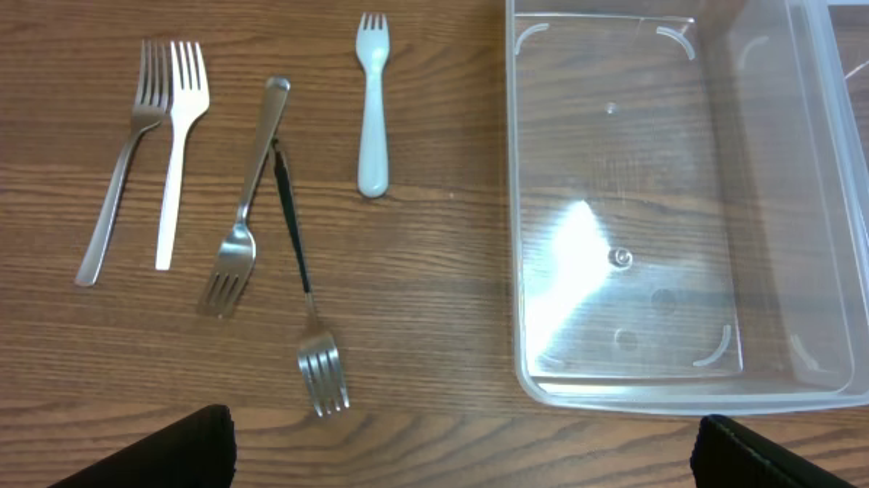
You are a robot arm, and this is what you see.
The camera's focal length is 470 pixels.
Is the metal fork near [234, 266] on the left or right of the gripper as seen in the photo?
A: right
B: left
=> B
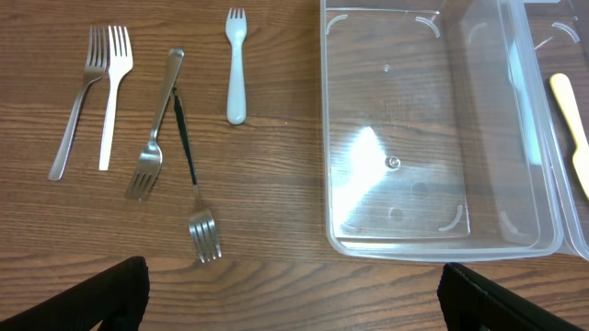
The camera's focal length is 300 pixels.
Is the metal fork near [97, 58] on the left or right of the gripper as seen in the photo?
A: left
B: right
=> A
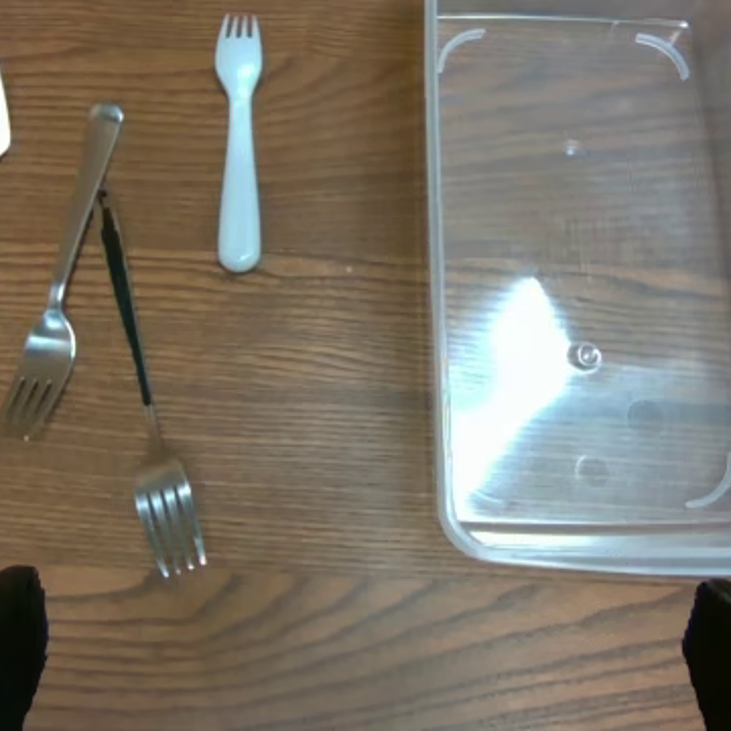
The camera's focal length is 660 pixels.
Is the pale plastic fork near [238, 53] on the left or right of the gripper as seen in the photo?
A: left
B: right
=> A
